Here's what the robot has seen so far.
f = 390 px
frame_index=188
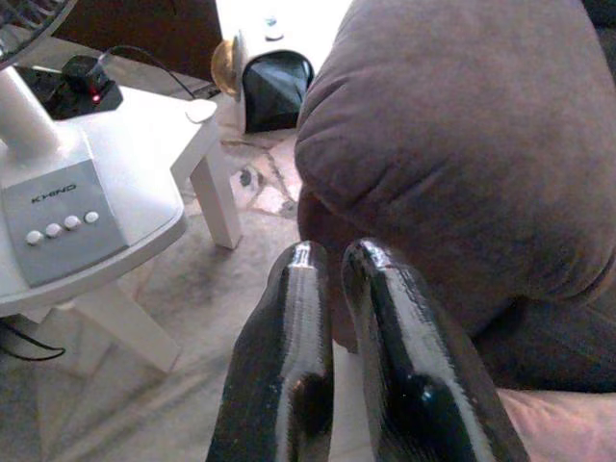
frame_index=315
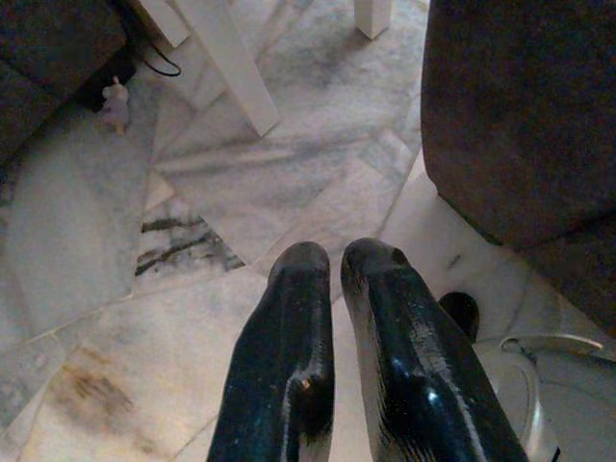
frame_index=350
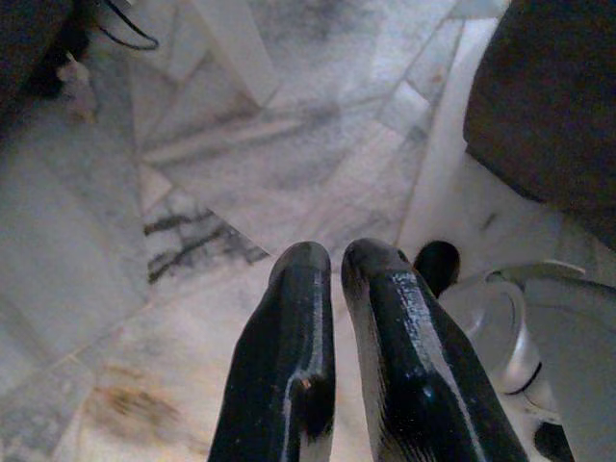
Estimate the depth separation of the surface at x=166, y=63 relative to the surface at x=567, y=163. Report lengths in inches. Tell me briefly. Around 12.0 inches deeper.
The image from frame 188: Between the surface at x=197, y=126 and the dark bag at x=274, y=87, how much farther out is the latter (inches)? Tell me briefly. About 17.6 inches.
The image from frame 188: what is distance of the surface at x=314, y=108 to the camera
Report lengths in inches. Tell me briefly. About 11.3 inches.
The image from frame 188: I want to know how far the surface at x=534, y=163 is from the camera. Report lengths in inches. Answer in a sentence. It's about 9.9 inches away.
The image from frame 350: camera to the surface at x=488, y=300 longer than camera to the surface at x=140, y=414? No.
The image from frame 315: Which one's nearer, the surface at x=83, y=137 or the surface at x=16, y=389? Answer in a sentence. I'd say the surface at x=16, y=389.
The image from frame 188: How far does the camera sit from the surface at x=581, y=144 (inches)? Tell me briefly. Somewhere near 10.6 inches.
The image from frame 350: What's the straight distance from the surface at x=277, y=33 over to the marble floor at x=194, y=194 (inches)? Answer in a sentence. They're about 12.4 inches apart.
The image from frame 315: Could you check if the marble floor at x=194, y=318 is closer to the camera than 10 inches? No.
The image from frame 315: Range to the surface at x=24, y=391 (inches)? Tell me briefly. 28.8 inches, roughly.
